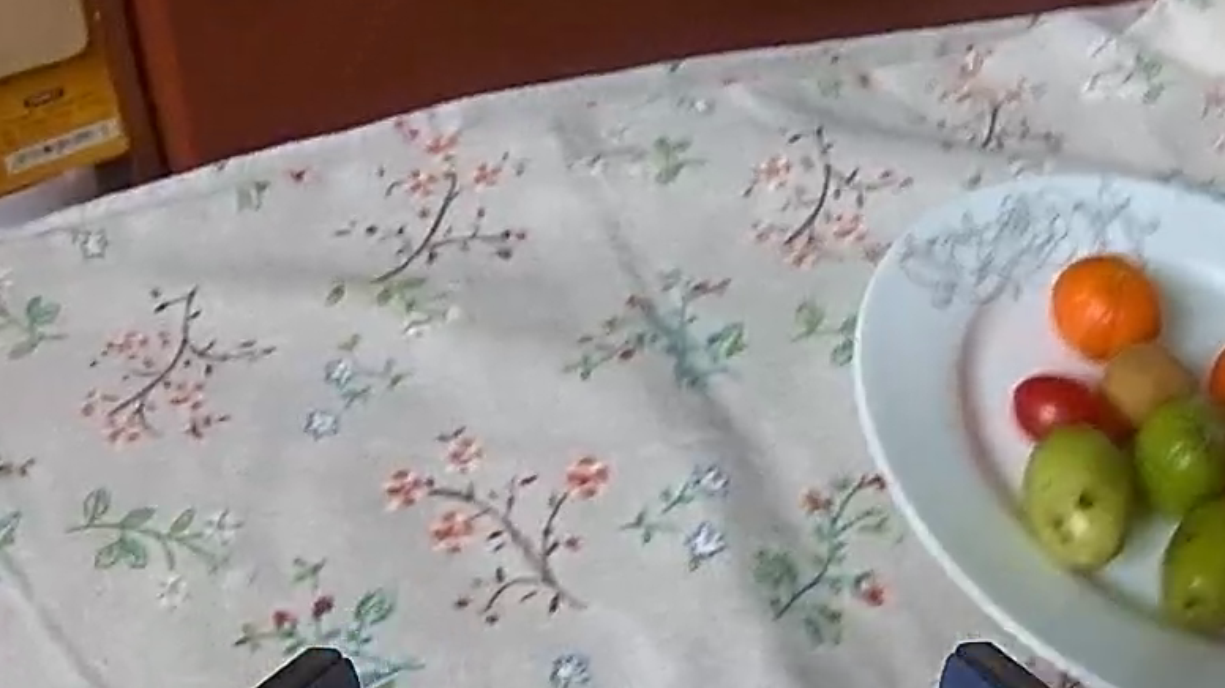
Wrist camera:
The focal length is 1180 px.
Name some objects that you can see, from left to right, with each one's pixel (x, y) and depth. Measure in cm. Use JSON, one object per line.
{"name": "red tomato", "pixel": [1042, 404], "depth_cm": 28.8}
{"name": "green fruit", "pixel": [1077, 501], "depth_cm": 26.0}
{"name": "orange fruit", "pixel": [1105, 305], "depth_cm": 30.7}
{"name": "brown round fruit", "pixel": [1142, 377], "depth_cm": 29.0}

